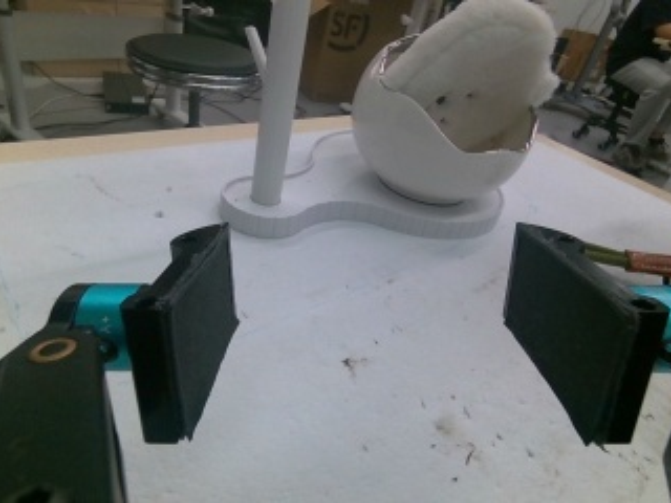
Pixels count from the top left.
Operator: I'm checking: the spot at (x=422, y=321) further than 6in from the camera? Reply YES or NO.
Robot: YES.
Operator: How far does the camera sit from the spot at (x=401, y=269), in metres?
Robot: 0.295m.
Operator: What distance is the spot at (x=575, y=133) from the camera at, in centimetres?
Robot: 339.7cm.
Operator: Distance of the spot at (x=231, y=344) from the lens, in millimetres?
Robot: 214mm.
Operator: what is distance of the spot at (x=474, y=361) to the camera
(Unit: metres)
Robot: 0.240m.
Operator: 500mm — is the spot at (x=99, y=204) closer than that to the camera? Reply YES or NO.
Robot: YES.
